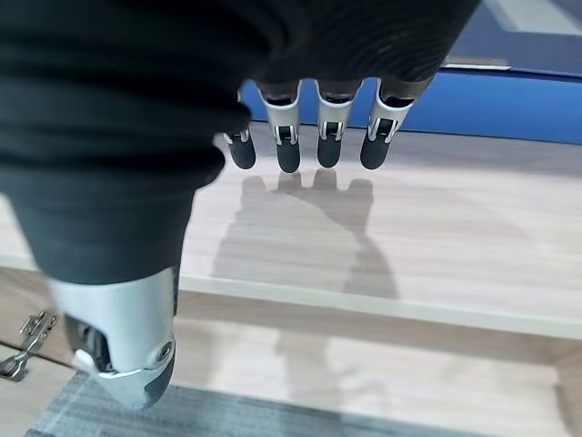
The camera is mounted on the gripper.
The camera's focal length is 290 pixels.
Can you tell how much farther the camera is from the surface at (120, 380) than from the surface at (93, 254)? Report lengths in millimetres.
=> 24mm
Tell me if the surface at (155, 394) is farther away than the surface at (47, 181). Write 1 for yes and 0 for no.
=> 1
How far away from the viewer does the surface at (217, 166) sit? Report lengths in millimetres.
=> 71mm
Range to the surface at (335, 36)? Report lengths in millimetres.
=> 67mm
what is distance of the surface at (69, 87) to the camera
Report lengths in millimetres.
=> 43mm
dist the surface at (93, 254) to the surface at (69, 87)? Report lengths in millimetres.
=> 35mm
